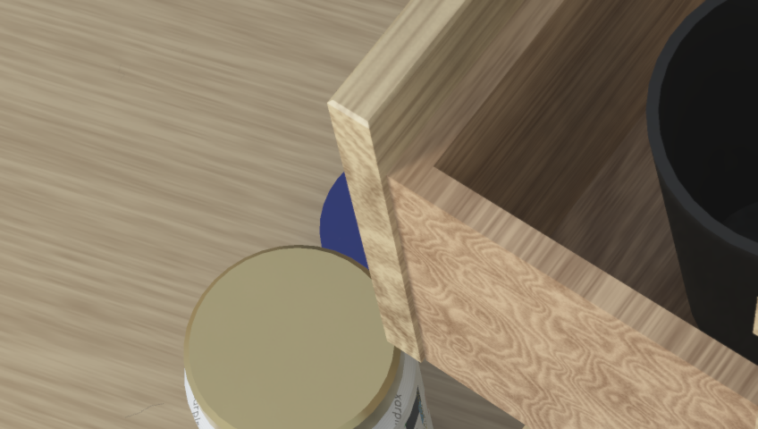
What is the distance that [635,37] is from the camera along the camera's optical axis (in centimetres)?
61.5

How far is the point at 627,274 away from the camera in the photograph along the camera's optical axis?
2.100ft

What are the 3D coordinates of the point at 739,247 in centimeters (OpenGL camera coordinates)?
(8.4, -0.8, -52.8)

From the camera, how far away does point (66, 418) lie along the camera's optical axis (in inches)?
32.54

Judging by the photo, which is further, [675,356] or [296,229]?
[296,229]

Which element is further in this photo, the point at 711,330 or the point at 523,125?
the point at 711,330

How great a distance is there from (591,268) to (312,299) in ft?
0.636

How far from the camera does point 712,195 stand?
62.3 cm

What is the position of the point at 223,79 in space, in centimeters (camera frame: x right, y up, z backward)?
(-6.1, 5.2, -88.1)

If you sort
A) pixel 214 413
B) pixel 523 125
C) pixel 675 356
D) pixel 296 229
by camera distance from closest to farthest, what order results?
pixel 675 356 → pixel 523 125 → pixel 214 413 → pixel 296 229

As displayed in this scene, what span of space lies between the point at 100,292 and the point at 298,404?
0.185 metres

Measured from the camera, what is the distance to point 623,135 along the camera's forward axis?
25.82 inches

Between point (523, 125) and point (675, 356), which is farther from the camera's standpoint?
point (523, 125)

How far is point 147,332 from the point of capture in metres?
0.838

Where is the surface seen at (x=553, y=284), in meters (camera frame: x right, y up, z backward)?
(0.040, -0.016, -0.519)

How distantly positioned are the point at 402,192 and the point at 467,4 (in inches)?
1.89

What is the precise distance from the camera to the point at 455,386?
0.817 m

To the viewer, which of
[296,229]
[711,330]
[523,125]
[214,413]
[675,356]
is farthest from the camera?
[296,229]

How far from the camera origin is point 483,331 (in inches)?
22.92

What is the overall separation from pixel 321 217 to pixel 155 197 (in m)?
0.072

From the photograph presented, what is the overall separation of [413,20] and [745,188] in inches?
6.06

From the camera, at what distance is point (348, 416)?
2.230 feet

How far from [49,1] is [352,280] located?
0.262m
